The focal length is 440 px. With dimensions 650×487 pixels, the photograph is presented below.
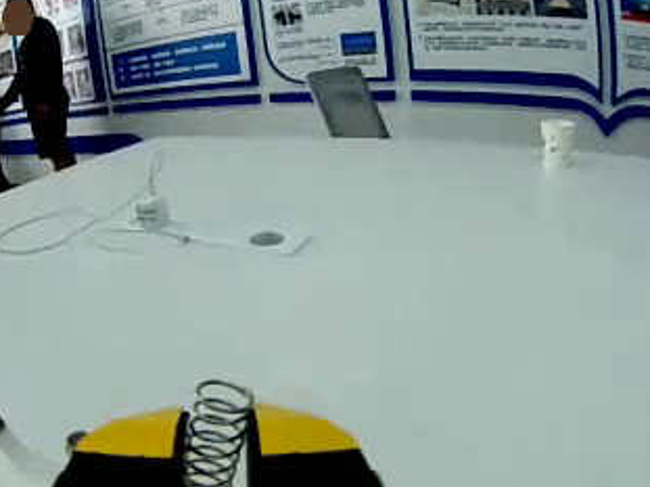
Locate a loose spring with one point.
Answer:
[218,442]

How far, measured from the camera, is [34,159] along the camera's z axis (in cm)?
332.2

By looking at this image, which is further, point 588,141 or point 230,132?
point 230,132

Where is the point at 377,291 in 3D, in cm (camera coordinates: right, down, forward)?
(4.8, 4.3, 39.6)

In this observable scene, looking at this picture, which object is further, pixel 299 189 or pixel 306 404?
pixel 299 189

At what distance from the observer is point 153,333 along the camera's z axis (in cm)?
33.8

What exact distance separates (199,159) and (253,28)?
1558 millimetres

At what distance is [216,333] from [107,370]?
9.2 cm

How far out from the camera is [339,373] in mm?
298

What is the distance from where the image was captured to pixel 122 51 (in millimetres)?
2478

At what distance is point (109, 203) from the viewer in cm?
66.1

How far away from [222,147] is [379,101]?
1.277 meters

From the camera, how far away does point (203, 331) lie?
344 millimetres

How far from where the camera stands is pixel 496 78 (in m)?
1.852

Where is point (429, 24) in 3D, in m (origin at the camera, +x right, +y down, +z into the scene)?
(0.538, -0.994, 1.845)

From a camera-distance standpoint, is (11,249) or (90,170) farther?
(90,170)

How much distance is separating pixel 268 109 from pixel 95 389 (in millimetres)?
2228

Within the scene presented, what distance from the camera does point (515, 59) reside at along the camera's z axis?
5.836 ft
